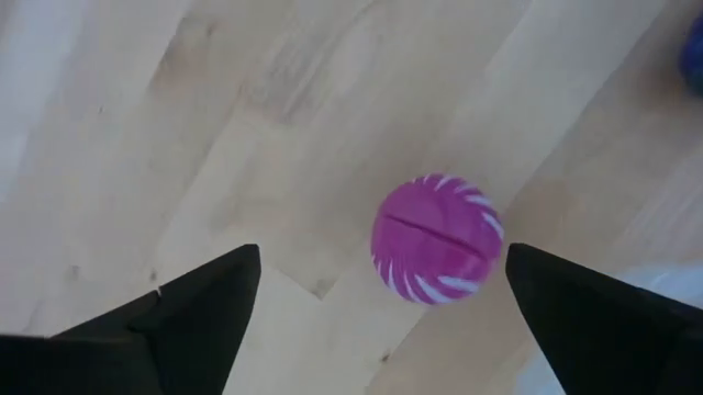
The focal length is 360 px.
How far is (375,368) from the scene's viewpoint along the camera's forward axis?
7.34 inches

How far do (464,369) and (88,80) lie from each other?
25.0 centimetres

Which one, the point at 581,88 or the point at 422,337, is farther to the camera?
the point at 422,337

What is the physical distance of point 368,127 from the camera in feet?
0.564

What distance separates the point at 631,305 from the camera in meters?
0.066

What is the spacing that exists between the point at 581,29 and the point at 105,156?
0.804ft

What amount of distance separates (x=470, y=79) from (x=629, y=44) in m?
0.067

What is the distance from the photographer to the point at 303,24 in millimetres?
170

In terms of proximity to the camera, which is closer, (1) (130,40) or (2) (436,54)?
(2) (436,54)

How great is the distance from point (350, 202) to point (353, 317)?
0.198ft

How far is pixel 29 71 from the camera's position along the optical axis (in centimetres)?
19.5

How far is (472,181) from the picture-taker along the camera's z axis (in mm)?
168

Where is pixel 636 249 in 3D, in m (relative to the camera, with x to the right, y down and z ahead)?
(0.129, 0.022, 0.161)

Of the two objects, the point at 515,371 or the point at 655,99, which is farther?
the point at 515,371

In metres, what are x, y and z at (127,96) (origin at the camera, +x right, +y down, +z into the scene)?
(-0.121, -0.056, 0.188)

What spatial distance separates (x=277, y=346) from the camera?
19.3cm

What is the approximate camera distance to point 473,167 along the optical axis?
0.167 meters
